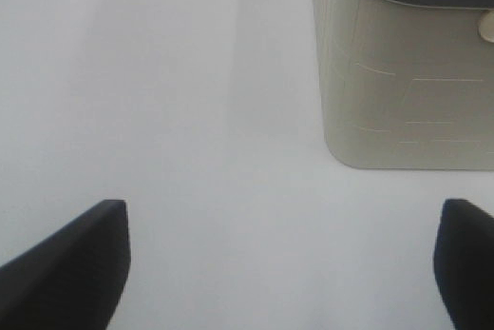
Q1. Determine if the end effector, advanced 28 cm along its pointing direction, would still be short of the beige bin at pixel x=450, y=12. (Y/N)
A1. N.

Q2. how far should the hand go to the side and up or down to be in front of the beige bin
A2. Right: 10 cm, up: 3 cm.

